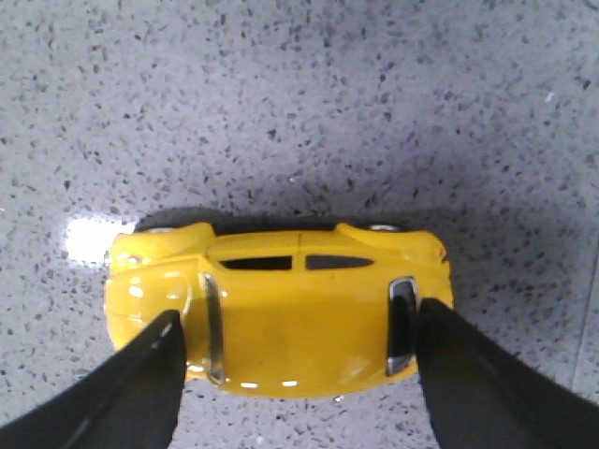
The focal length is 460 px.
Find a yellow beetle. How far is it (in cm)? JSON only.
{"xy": [294, 313], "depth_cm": 11.7}
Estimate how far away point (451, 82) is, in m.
0.14
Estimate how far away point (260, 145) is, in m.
0.15
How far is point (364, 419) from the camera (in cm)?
16.1
